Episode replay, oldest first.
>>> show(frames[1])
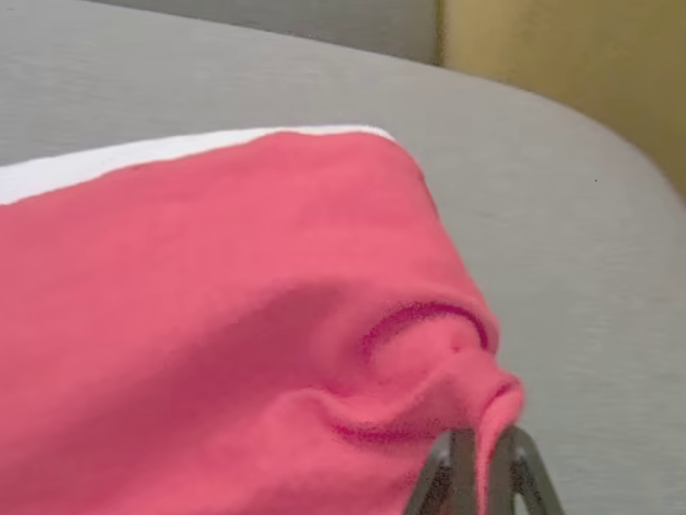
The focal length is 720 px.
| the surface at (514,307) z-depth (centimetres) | 25.8 |
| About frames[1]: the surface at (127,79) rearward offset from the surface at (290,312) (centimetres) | 11.2 |
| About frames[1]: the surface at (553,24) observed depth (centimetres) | 42.5 |
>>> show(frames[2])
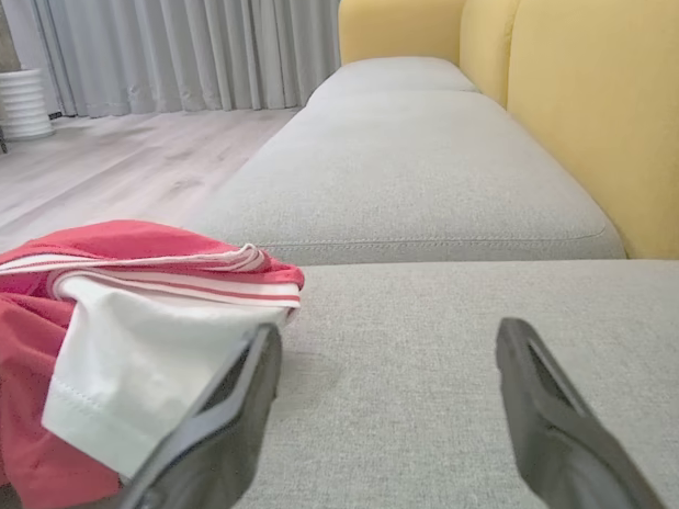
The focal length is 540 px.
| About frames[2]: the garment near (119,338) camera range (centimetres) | 23.6 |
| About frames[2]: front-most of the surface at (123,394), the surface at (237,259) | surface at (123,394) |
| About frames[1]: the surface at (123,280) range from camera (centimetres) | 20.0 |
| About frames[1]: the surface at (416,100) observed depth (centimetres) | 33.7 |
